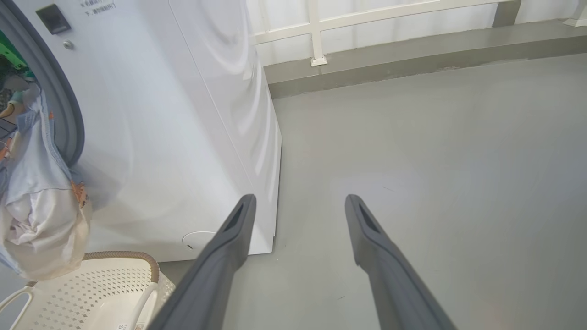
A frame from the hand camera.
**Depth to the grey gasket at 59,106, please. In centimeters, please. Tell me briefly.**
That's 23.5 cm.

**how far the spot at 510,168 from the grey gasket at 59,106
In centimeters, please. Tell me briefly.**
Roughly 78.8 cm.

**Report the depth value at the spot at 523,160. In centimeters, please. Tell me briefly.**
The depth is 49.2 cm.

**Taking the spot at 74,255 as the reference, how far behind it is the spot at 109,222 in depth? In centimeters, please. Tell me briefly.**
My estimate is 5.6 cm.

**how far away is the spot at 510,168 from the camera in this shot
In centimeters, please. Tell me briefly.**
Estimated at 48.5 cm.

